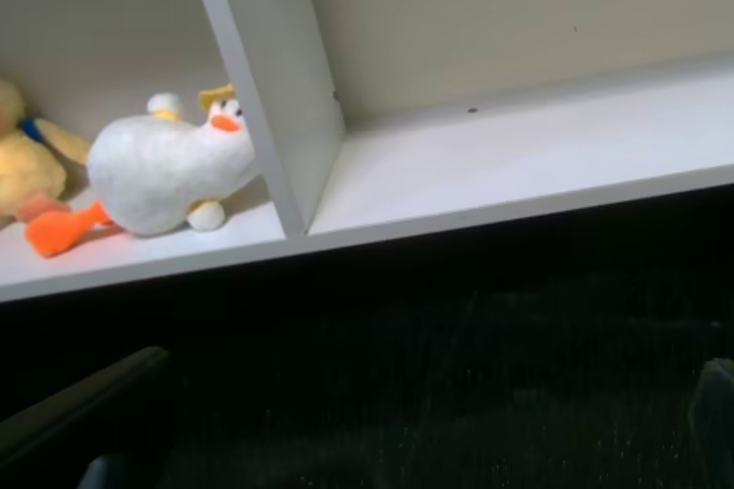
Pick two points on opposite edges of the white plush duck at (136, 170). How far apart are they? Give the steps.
True size ≈ 7.3 cm
Endpoints: (128, 118), (147, 234)
Size in pixels = √((147 - 128)² + (234 - 118)²) = 118 px
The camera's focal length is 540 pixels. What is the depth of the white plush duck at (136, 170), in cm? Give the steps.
Distance from the camera = focal length · true size / size in pixels = 540 · 7.3 / 118 = 33.4 cm
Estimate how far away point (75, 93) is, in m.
0.434
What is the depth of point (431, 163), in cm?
38.8
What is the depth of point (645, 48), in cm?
45.2
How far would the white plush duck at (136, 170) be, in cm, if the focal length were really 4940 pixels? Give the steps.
Distance from the camera = focal length · true size / size in pixels = 4940 · 7.3 / 118 = 305.6 cm
